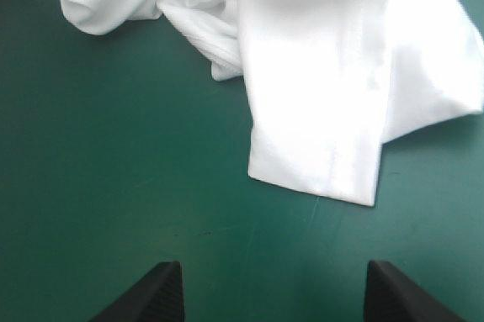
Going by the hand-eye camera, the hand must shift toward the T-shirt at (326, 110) up.
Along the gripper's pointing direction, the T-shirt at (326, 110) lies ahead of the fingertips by 9.3 centimetres.
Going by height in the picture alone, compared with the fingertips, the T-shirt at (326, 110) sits higher.
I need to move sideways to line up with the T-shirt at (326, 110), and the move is 2.7 centimetres right.
